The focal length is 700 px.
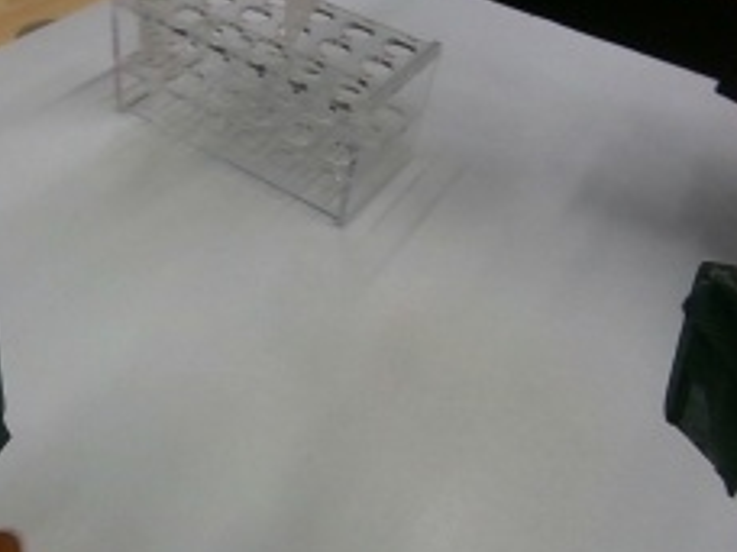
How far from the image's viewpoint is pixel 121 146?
1.221 ft

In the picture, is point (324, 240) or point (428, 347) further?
point (324, 240)

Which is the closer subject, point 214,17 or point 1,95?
point 214,17

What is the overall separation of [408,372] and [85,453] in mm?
137

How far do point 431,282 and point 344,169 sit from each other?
69 millimetres

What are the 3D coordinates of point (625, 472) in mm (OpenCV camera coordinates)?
(100, 78, 297)

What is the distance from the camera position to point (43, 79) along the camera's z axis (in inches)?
15.72

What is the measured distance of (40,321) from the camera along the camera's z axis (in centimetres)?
28.5

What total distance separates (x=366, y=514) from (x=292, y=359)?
0.237 feet

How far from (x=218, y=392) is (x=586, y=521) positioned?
14.9cm

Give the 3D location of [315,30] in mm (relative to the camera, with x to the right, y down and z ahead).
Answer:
(-28, -125, 355)

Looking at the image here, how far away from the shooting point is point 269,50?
33.6cm

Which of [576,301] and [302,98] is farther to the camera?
[576,301]

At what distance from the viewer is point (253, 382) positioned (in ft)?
0.946

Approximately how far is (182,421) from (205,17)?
0.664ft

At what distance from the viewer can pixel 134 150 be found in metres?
0.371

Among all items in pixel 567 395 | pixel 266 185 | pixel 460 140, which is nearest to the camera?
pixel 567 395

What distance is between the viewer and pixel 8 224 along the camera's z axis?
0.317 metres

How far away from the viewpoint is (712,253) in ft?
1.319

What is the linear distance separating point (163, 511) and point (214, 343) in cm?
7.7

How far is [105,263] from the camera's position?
0.314 metres

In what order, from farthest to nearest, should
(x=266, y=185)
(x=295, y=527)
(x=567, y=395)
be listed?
(x=266, y=185) > (x=567, y=395) > (x=295, y=527)

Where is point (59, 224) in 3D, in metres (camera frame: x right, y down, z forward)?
(-0.150, -0.025, 0.324)
